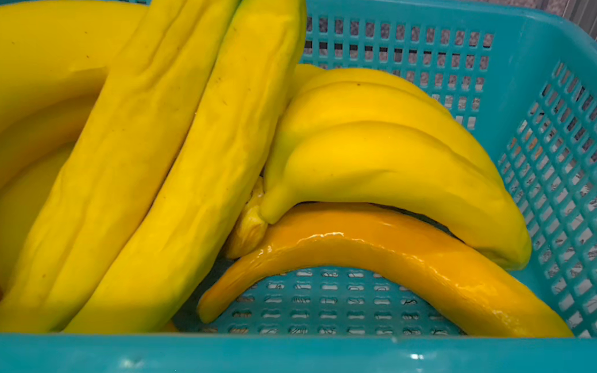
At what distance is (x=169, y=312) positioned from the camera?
17.3 cm

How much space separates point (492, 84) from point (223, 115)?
0.700ft

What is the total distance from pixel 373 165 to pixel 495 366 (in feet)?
0.347

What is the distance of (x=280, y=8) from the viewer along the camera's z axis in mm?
163

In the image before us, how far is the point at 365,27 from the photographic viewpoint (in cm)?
28.4

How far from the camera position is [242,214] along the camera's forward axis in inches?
7.86

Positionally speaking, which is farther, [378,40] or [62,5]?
[378,40]

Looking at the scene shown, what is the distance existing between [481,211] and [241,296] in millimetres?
134

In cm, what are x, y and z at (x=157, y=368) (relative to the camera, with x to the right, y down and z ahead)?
(-2.8, 3.5, 8.1)

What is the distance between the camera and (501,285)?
172 millimetres

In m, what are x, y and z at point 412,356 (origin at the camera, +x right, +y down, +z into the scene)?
(0.025, 0.034, 0.077)

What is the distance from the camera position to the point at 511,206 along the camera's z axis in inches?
7.57

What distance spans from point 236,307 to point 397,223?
0.314 feet

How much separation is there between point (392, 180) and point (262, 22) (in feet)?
0.260

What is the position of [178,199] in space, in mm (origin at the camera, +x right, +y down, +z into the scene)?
(-48, 6, 177)

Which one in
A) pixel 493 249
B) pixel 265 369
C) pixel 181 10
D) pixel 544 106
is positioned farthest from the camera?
pixel 544 106

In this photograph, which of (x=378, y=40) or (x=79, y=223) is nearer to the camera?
(x=79, y=223)

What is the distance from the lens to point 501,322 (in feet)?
0.533

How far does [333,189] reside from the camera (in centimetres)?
17.4

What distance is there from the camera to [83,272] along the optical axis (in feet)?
0.560

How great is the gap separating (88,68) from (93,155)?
37mm

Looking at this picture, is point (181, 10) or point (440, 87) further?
point (440, 87)

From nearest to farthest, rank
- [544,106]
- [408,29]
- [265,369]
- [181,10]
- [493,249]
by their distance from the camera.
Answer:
[265,369] < [181,10] < [493,249] < [544,106] < [408,29]
